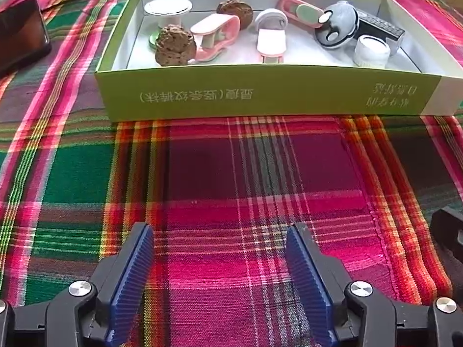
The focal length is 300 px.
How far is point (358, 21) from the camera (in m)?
0.197
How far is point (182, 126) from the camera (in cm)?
16.5
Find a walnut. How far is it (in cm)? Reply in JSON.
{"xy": [174, 49], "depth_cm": 17.7}
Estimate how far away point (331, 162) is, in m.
0.151
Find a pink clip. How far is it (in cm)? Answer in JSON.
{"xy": [215, 31], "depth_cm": 18.9}
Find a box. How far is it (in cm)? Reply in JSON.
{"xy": [428, 82], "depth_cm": 15.1}
